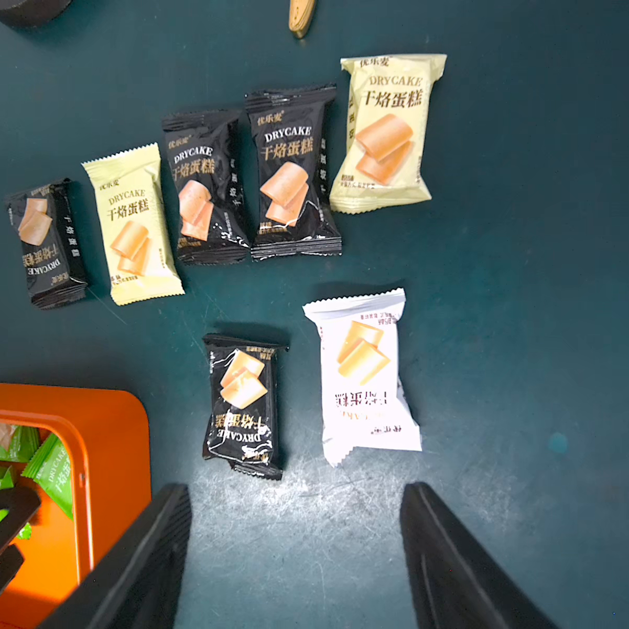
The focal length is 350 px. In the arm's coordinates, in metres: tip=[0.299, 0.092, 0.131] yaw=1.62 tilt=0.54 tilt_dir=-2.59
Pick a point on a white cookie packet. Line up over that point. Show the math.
White cookie packet: at (365, 409)
Going straight down, the gripper lands at: (332, 407)
Gap right in the image ≈ 0.018 m
Gap up in the image ≈ 0.000 m
Image right, in the arm's axes = (cos(yaw), sin(yaw)) = (cos(1.62), sin(1.62)) = (-0.049, 0.999)
Image up, in the arm's axes = (-sin(yaw), cos(yaw)) = (-0.999, -0.049)
Move = gap right × image right + gap up × image up = 0.018 × (-0.049, 0.999) + 0.000 × (-0.999, -0.049) = (-0.001, 0.018) m
Target = tip + move = (0.299, 0.092) + (-0.001, 0.018) = (0.298, 0.110) m
Length of the move = √((-0.001)² + 0.018²) = 0.018 m
Lined up to begin with (within 0.02 m)? 0.018 < 0.02, so yes
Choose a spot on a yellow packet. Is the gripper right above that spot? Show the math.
Yellow packet: at (379, 180)
Going straight down, the gripper lands at: (332, 407)
Gap right in the image ≈ 0.024 m
Gap up in the image ≈ 0.118 m
Image right, in the arm's axes = (cos(yaw), sin(yaw)) = (cos(1.62), sin(1.62)) = (-0.049, 0.999)
Image up, in the arm's axes = (-sin(yaw), cos(yaw)) = (-0.999, -0.049)
Move = gap right × image right + gap up × image up = 0.024 × (-0.049, 0.999) + 0.118 × (-0.999, -0.049) = (-0.119, 0.018) m
Target = tip + move = (0.299, 0.092) + (-0.119, 0.018) = (0.180, 0.110) m
Length of the move = √((-0.119)² + 0.018²) = 0.120 m
Lined up (within 0.02 m)? 0.120 ≥ 0.02, so no
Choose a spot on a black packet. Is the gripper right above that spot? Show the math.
Black packet: at (284, 112)
Going straight down, the gripper lands at: (332, 407)
Gap right in the image ≈ -0.028 m
Gap up in the image ≈ 0.158 m
Image right, in the arm's axes = (cos(yaw), sin(yaw)) = (cos(1.62), sin(1.62)) = (-0.049, 0.999)
Image up, in the arm's axes = (-sin(yaw), cos(yaw)) = (-0.999, -0.049)
Move = gap right × image right + gap up × image up = -0.028 × (-0.049, 0.999) + 0.158 × (-0.999, -0.049) = (-0.156, -0.036) m
Target = tip + move = (0.299, 0.092) + (-0.156, -0.036) = (0.143, 0.056) m
Length of the move = √((-0.156)² + (-0.036)²) = 0.160 m
Lined up (within 0.02 m)? 0.160 ≥ 0.02, so no
